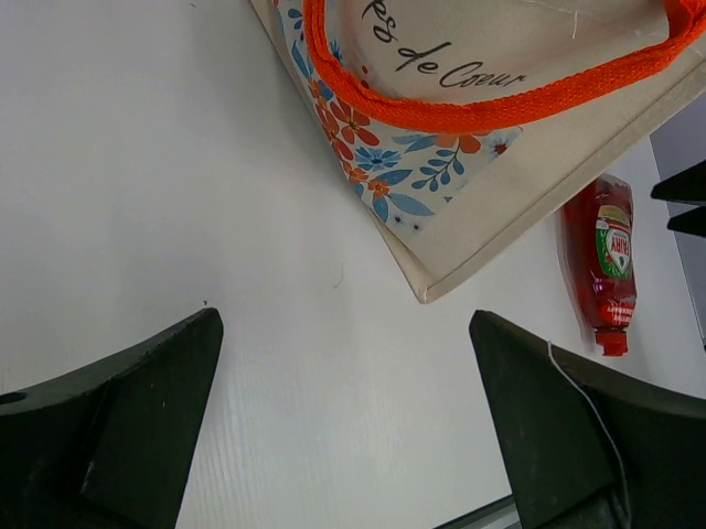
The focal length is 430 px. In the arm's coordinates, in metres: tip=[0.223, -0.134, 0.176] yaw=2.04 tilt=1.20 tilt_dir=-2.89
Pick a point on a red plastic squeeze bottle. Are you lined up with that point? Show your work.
Red plastic squeeze bottle: pixel (599, 215)
Spot straight below the gripper: (228, 353)
Error right in the image: about 0.388 m
Error up in the image: about 0.170 m
Image right, in the arm's axes = (cos(yaw), sin(yaw)) = (cos(2.04), sin(2.04)) = (-0.452, 0.892)
Image up, in the arm's axes = (-sin(yaw), cos(yaw)) = (-0.892, -0.452)
Move = error right * image right + error up * image up = 0.388 * (-0.452, 0.892) + 0.170 * (-0.892, -0.452) = (-0.327, 0.269) m
New position = tip + move = (0.223, -0.134) + (-0.327, 0.269) = (-0.104, 0.135) m
Length of the move = sqrt((-0.327)^2 + 0.269^2) = 0.423 m
Lined up (within 0.02 m)? 0.423 >= 0.02, so no
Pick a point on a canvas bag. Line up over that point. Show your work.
Canvas bag: pixel (455, 179)
Spot straight below the gripper: (228, 353)
Error right in the image: about 0.129 m
Error up in the image: about 0.125 m
Image right, in the arm's axes = (cos(yaw), sin(yaw)) = (cos(2.04), sin(2.04)) = (-0.452, 0.892)
Image up, in the arm's axes = (-sin(yaw), cos(yaw)) = (-0.892, -0.452)
Move = error right * image right + error up * image up = 0.129 * (-0.452, 0.892) + 0.125 * (-0.892, -0.452) = (-0.170, 0.059) m
New position = tip + move = (0.223, -0.134) + (-0.170, 0.059) = (0.053, -0.075) m
Length of the move = sqrt((-0.170)^2 + 0.059^2) = 0.180 m
Lined up to begin with (within 0.02 m)? 0.180 >= 0.02, so no
